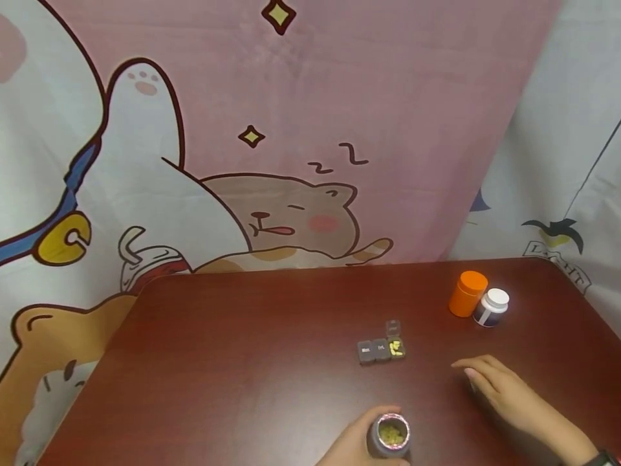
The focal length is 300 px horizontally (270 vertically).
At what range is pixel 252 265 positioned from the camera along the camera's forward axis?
752 millimetres

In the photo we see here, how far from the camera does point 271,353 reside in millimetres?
580

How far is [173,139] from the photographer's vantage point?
51.0cm

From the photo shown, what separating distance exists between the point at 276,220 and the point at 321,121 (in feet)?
0.823

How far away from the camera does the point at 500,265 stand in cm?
71.0

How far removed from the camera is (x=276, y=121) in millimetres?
481

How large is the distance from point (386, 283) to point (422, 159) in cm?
33.7

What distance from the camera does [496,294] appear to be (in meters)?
0.531

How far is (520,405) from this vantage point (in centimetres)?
35.5

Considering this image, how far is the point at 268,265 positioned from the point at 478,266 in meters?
0.529

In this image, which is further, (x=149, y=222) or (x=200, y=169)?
(x=149, y=222)

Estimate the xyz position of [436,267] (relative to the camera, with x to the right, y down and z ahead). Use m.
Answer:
(0.318, 0.097, 0.720)

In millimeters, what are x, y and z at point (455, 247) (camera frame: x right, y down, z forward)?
(354, 40, 694)

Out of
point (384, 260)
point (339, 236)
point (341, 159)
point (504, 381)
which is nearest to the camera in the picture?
point (504, 381)

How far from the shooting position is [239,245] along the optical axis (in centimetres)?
69.8

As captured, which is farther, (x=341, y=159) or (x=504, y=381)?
(x=341, y=159)

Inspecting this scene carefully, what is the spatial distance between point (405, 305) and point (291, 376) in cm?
28.2

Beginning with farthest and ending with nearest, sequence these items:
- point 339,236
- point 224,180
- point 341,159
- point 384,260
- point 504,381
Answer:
point 384,260, point 339,236, point 224,180, point 341,159, point 504,381

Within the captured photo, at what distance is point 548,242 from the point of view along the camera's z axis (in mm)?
642

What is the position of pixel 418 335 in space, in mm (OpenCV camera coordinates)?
(220, 233, 585)

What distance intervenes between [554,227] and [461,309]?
0.301 metres

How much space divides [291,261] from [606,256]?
2.150ft

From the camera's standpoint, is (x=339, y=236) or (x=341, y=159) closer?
(x=341, y=159)
